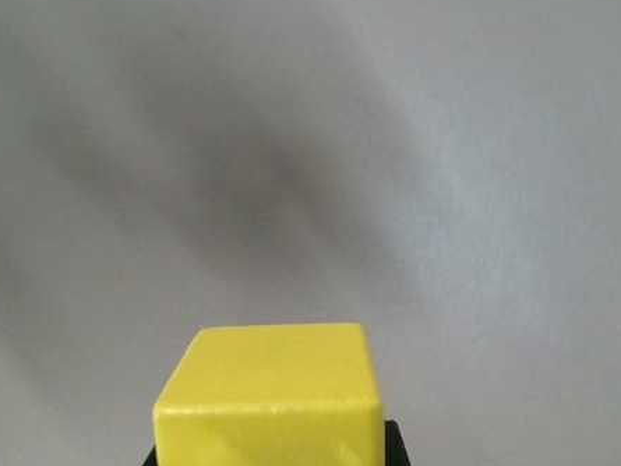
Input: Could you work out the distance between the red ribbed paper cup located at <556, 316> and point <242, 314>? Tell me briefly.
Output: The camera can't see the red ribbed paper cup from here.
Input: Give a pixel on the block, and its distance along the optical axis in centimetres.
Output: <268, 448>, 11.4 cm
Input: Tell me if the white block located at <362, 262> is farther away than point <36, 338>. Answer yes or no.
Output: This image doesn't seem to have a white block in it.
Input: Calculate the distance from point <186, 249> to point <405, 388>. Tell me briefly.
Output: Measured in 3D, the distance from point <186, 249> to point <405, 388> is 15.4 cm.
